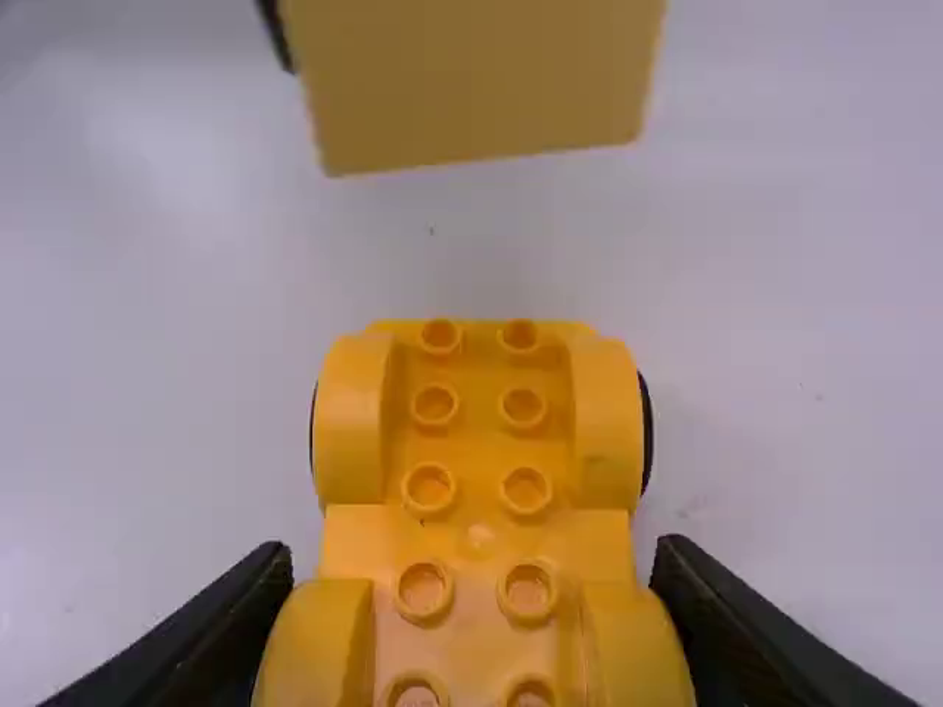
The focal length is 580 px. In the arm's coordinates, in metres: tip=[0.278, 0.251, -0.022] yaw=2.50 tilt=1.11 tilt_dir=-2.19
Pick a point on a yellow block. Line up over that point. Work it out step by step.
Yellow block: at (414, 81)
Where the gripper would land: (477, 572)
Error right in the picture ~ -0.003 m
Error up in the picture ~ 0.017 m
Picture right, in the arm's axes = (cos(yaw), sin(yaw)) = (cos(2.50), sin(2.50)) = (-0.801, 0.598)
Picture up, in the arm's axes = (-sin(yaw), cos(yaw)) = (-0.598, -0.801)
Move = error right * picture right + error up * picture up = -0.003 * (-0.801, 0.598) + 0.017 * (-0.598, -0.801) = (-0.008, -0.015) m
Goal = tip + move = (0.278, 0.251) + (-0.008, -0.015) = (0.270, 0.236) m
Distance to move = sqrt((-0.008)**2 + (-0.015)**2) = 0.017 m
Already lined up (within 0.02 m)? 0.017 < 0.02, so yes
